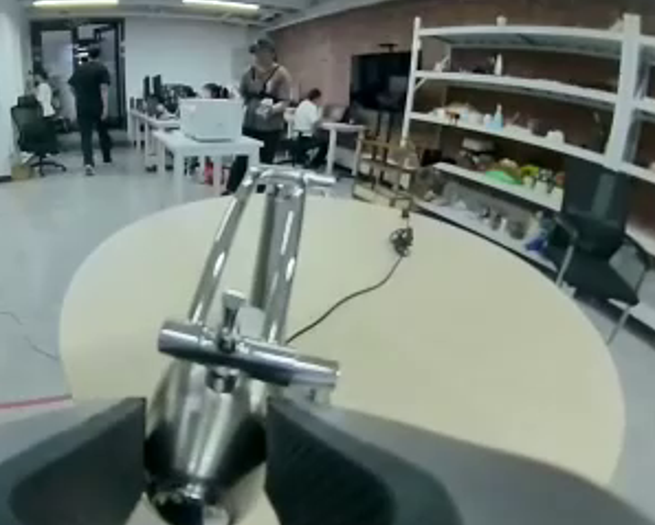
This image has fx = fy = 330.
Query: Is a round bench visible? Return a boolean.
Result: True
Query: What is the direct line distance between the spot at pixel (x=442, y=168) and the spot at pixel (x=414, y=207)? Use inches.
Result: 21.9
